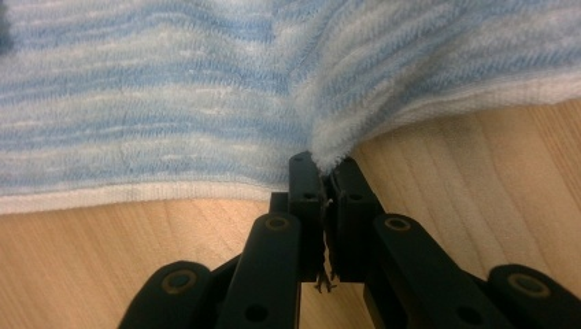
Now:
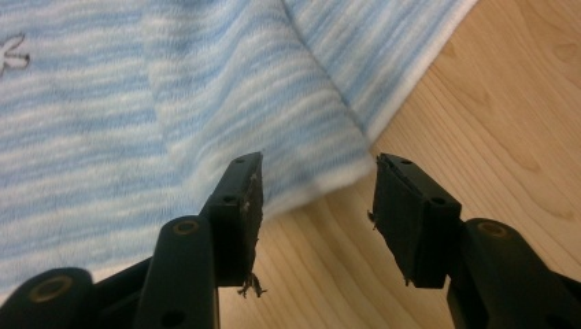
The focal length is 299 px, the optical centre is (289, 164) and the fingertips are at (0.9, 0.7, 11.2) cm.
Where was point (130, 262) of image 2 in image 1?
[216, 182]
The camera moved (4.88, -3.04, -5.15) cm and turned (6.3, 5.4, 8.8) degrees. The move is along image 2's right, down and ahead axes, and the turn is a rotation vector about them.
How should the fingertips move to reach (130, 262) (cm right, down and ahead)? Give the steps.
Same point in image 1: (216, 182)
Lens distortion: small
Corrected for the turn = (216, 182) rotated by (-6.3, -5.4, -8.8) degrees = (190, 230)
Shift in x = 190 - 130 = 60 px
Pixels from centre = 190 - 289 = -99 px
Depth = (focal length · move right - pixels from centre · move ahead) / shift = (299 · 4.88 - (-99) · (-5.15)) / 60 = (1459.12 - 509.85) / 60 = 949.27 / 60 = 15.8 cm
Right of the camera = (x - centre x) · depth / focal length = (130 - 289) · 15.8 / 299 = -8.4 cm
Down from the camera = (y - centre y) · depth / focal length = (262 - 164) · 15.8 / 299 = 5.2 cm
From the fingertips = (right, down, depth) - fingertips = (-8.4, 5.2, 15.8) - (0.9, 0.7, 11.2) = (-9.3, 4.5, 4.6) cm
Between the fingers? no
